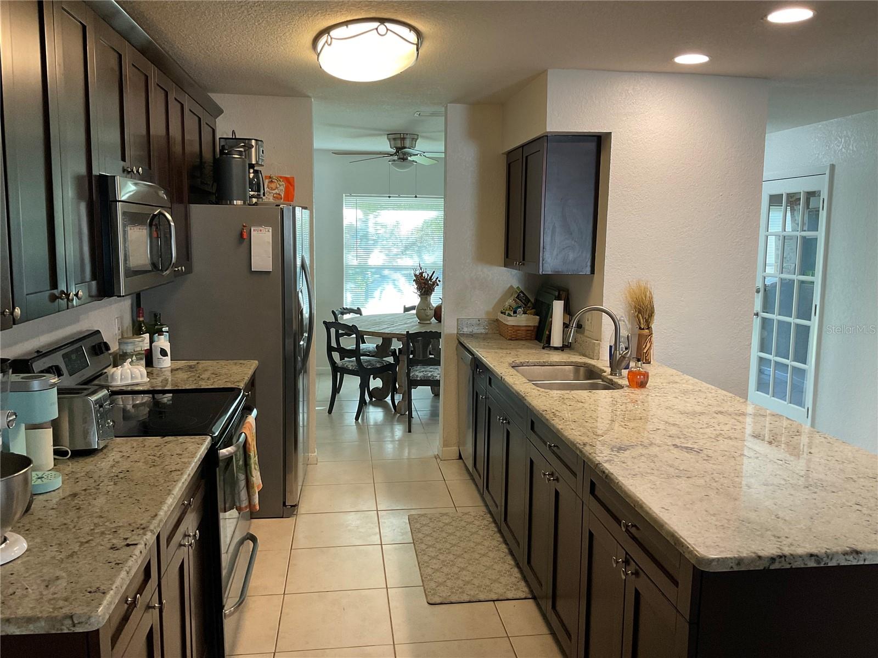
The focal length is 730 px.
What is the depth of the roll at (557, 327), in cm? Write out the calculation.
Edge pixels: (559, 300), (555, 348)
Physical span ≈ 29.2 cm
Span in pixels = sqrt((559 - 555)^2 + (348 - 300)^2) = 48 px
Distance from the camera = focal length * physical span / span in pixels = 730 * 29.2 / 48 = 444.1 cm
